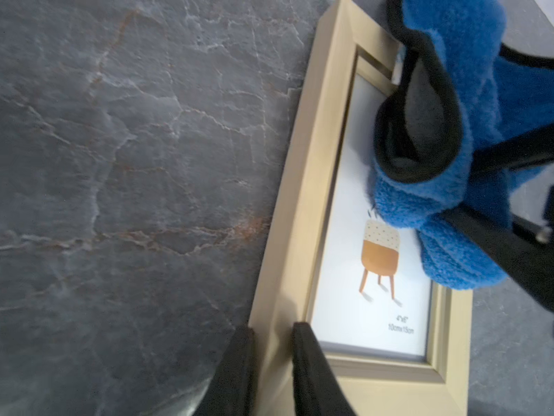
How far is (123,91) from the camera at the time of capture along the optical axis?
9.1cm

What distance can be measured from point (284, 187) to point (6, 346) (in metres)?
0.112

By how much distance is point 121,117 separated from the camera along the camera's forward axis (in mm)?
90

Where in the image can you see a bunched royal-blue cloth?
[463,108]

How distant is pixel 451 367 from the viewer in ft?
0.482

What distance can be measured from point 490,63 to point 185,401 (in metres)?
0.186

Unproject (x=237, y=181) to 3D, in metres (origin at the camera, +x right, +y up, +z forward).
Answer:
(-0.019, 0.012, 0.111)

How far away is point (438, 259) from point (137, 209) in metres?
0.155

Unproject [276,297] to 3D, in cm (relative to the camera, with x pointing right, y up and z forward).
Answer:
(0.0, -3.2, 8.9)

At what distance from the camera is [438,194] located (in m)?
0.103

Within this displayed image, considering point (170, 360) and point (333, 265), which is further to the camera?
point (333, 265)

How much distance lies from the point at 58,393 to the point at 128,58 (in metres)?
0.119

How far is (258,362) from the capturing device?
0.274ft

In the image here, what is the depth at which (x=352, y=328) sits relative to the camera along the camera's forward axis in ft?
0.394

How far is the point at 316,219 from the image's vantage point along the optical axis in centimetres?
11.0

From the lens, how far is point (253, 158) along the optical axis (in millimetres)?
116

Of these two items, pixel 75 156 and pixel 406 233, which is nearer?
pixel 75 156
